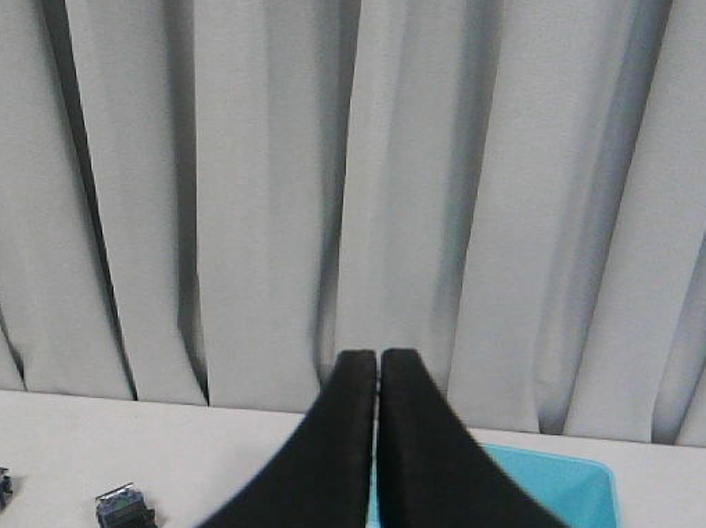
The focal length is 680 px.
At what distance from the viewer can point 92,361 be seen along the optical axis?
0.718 m

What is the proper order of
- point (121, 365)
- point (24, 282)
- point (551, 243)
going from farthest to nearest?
point (121, 365) → point (24, 282) → point (551, 243)

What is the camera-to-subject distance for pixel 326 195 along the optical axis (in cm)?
59.8

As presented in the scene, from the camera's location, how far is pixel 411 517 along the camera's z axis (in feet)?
0.225

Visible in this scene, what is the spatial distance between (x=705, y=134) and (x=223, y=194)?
15.12 inches

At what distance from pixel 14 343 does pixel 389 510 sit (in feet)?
2.415

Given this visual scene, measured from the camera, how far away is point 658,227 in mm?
553

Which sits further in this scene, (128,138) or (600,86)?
(128,138)

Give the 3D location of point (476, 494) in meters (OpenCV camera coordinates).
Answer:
(0.013, 0.024, 0.073)

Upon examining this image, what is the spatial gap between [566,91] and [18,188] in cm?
46.3

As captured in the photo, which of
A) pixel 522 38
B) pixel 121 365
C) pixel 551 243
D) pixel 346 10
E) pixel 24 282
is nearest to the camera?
pixel 522 38

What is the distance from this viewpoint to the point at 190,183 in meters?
0.608

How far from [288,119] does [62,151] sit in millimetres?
201

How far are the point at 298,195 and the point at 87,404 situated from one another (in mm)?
343

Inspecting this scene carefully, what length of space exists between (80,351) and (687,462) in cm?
61.2

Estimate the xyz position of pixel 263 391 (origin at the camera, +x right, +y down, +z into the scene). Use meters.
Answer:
(-0.092, 0.131, 0.713)

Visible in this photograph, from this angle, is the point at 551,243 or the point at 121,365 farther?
the point at 121,365

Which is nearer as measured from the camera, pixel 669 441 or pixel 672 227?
pixel 672 227

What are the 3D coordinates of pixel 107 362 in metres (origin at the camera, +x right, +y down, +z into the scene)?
(-0.251, 0.101, 0.717)

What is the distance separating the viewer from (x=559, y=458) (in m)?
0.530

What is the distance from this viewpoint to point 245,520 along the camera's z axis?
67 millimetres

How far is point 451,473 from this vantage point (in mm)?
77

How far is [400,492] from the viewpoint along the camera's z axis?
0.078m
